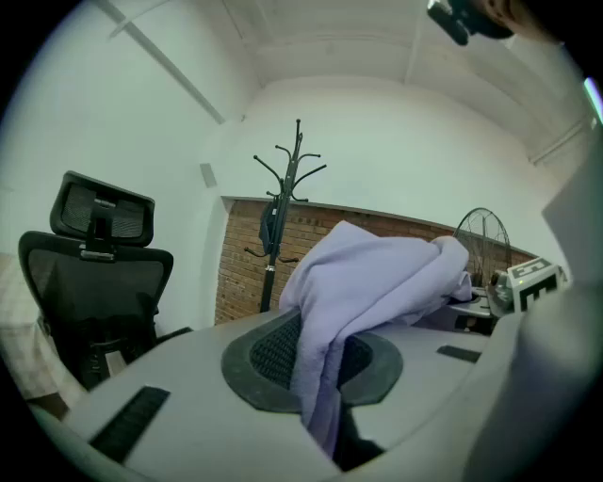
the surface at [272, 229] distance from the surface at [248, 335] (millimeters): 637
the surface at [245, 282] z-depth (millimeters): 1153
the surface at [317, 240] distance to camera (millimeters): 1062
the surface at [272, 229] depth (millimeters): 682
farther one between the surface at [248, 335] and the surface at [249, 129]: surface at [249, 129]
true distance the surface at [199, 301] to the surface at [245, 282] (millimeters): 486
